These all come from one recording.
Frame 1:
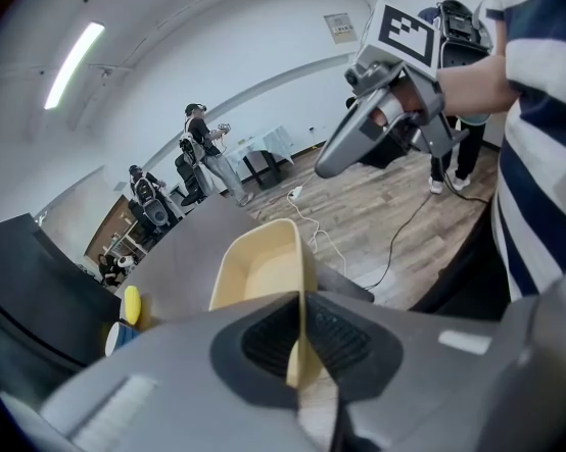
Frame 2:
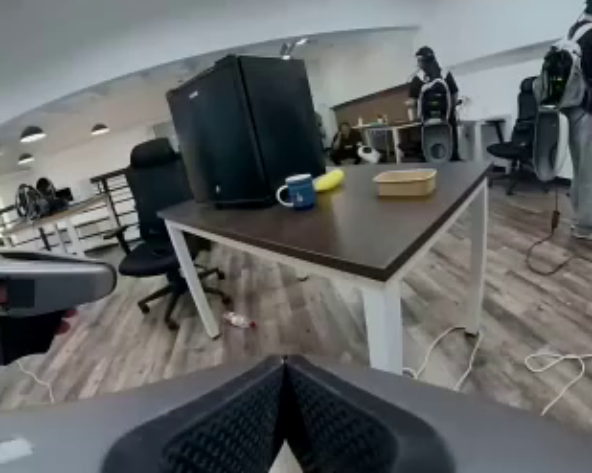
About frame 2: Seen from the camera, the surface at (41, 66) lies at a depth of 2.4 metres.
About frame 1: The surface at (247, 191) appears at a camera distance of 2.7 metres.
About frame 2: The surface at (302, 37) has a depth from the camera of 3.2 metres.
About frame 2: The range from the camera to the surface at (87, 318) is 2.1 metres.
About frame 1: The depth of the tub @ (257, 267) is 0.2 metres.
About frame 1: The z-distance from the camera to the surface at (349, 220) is 1.3 metres.
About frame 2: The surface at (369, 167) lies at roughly 1.3 metres from the camera.
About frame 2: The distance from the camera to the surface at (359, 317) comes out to 1.6 metres.
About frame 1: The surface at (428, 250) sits 0.8 metres from the camera.
